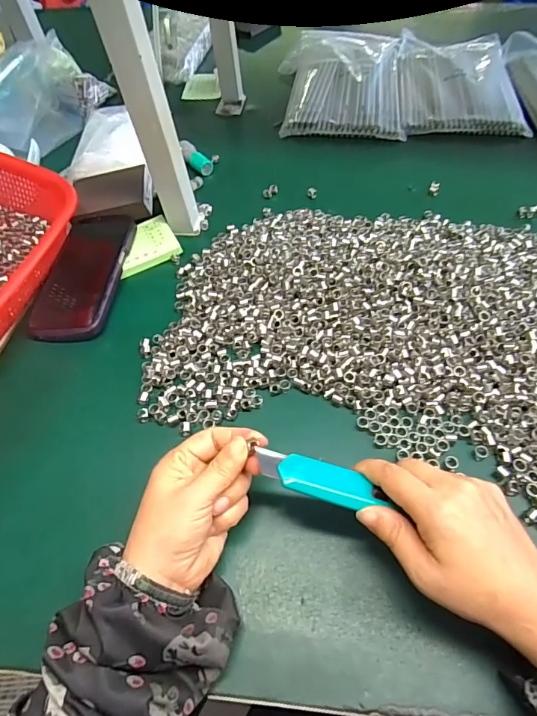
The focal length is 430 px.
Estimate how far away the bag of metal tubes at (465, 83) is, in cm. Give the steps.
Endpoints: (401, 124), (528, 124)
Actual span ≈ 21.3 cm
Apparent span = 528 - 401 = 127 px
Depth = focal length · actual span / apparent span = 430 · 21.3 / 127 = 72.1 cm
